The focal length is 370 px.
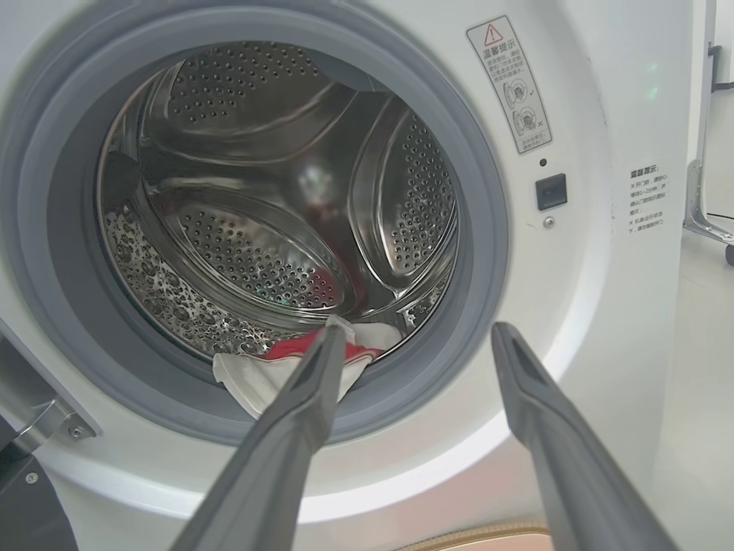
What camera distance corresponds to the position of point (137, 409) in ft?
1.047

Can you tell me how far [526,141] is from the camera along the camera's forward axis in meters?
0.241

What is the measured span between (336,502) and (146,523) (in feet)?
0.622

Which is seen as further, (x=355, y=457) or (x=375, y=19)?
(x=355, y=457)

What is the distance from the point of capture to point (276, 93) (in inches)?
21.97

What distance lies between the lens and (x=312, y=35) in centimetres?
22.1

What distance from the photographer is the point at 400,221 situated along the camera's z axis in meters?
0.642

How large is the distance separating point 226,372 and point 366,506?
0.197m

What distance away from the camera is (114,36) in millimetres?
216

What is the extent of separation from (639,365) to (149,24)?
426mm

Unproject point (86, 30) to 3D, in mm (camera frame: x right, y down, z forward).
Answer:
(-149, -131, 214)

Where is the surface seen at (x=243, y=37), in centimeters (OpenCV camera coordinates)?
(-6.8, -13.3, 22.0)

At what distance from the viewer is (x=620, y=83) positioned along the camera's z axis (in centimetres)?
21.1

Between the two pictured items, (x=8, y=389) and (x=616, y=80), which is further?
(x=8, y=389)

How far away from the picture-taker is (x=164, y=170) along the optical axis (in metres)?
0.597

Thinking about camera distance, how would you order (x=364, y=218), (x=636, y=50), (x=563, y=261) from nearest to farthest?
(x=636, y=50) < (x=563, y=261) < (x=364, y=218)

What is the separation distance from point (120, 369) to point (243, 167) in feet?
1.223

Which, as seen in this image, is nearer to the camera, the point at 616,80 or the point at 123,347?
the point at 616,80

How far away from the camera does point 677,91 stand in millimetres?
213

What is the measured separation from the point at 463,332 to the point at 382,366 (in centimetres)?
9.1

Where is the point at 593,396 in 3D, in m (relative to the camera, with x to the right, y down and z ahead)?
(0.203, 0.109, 0.308)

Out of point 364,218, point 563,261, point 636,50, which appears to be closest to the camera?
point 636,50

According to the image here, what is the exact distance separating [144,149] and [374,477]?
0.553 meters
